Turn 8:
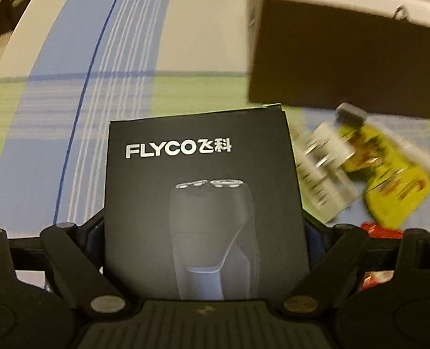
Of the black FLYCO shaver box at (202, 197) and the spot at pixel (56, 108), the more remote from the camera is the spot at pixel (56, 108).
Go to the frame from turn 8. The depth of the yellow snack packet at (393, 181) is 27.1cm.
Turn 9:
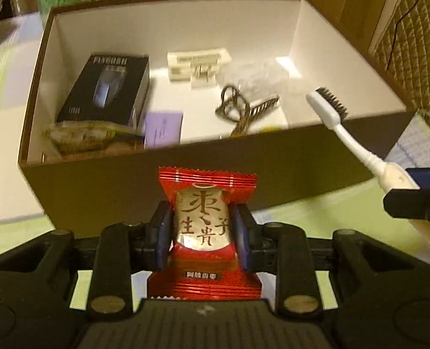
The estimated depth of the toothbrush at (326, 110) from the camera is 20.8cm.
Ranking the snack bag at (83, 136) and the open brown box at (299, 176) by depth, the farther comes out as the open brown box.
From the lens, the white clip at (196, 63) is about 42.2cm away.
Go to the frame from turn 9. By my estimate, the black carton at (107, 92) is 34.6cm from the camera.
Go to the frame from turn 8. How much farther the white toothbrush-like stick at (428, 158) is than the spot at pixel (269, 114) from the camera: 13.6cm.
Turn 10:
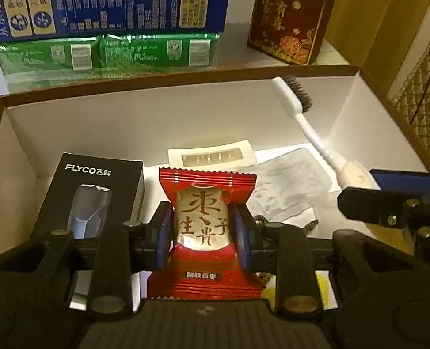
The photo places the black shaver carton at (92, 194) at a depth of 26.8cm.
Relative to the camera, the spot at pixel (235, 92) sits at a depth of 29.1cm.
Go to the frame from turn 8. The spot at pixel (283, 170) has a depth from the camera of 12.7cm.
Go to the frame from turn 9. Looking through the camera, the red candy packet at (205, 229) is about 14.1cm away.
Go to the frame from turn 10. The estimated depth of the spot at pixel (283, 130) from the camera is 35.4cm.
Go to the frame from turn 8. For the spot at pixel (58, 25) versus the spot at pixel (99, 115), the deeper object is the spot at pixel (58, 25).
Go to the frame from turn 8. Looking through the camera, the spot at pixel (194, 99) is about 31.2cm away.
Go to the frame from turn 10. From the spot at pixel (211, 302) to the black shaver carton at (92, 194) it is 22.7cm.
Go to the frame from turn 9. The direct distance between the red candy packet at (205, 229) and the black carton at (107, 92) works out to 26.1cm.
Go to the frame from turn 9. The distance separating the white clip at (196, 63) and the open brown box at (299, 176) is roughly 22.0cm.
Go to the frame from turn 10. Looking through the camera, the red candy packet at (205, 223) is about 14.5cm away.
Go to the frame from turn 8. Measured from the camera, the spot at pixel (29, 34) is 34.8cm away.
